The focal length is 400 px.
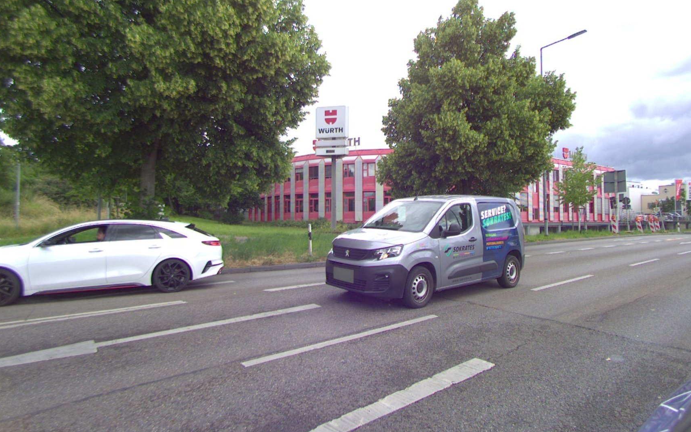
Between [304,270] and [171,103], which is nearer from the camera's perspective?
[171,103]

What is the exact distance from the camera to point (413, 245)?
617cm

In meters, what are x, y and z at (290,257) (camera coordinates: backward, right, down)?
(-12.26, -1.66, 1.22)

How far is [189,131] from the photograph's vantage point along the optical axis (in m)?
10.5

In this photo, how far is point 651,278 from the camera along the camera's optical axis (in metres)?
8.94

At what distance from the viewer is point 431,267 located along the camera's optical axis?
6705 mm

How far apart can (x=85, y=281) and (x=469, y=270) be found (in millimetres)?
6792

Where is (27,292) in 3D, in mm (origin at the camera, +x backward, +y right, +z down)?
(-6857, -5337, 1228)

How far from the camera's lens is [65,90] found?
342 inches

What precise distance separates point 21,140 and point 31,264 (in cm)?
559

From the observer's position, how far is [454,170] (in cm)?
1763

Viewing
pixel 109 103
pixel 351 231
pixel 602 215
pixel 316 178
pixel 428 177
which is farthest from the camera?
pixel 602 215

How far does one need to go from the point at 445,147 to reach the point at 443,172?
1.41 m

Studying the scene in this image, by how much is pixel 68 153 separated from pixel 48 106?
10.5 ft

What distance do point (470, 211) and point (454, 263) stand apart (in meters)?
1.17

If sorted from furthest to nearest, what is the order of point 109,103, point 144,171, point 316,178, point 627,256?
1. point 316,178
2. point 627,256
3. point 144,171
4. point 109,103

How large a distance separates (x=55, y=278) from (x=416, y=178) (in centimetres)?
1444

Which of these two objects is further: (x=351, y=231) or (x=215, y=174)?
(x=215, y=174)

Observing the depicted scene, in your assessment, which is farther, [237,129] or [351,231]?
[237,129]

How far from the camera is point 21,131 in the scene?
10686mm

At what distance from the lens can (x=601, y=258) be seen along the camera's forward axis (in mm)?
12831

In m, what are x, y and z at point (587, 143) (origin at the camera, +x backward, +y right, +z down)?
(-28.25, 17.18, -4.95)

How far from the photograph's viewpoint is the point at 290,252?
13439 mm
